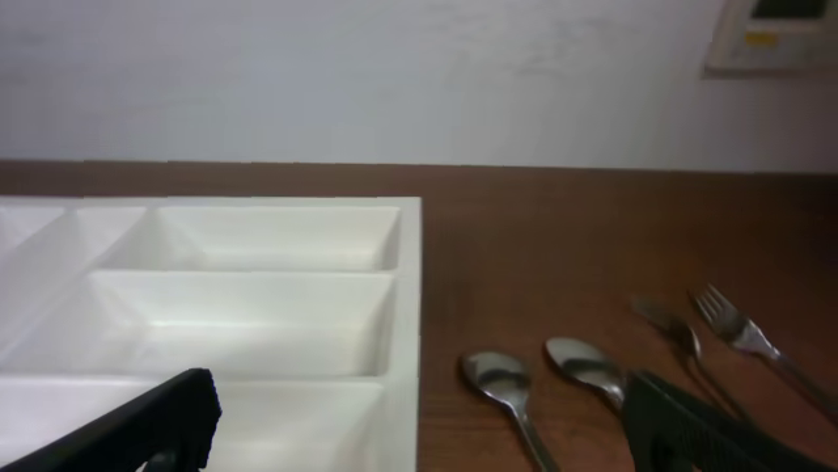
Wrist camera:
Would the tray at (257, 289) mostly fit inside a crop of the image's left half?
yes
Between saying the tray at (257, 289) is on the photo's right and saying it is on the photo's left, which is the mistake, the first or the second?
the first
